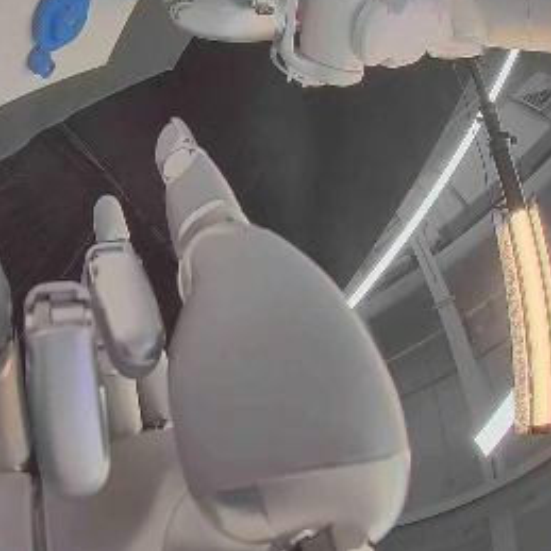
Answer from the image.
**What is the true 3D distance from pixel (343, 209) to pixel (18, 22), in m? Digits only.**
1.33

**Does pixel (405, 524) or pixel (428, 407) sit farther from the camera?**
pixel (428, 407)

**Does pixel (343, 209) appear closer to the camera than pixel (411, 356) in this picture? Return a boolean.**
True

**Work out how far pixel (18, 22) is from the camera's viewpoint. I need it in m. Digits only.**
0.12

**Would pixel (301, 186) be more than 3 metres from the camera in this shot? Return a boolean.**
False

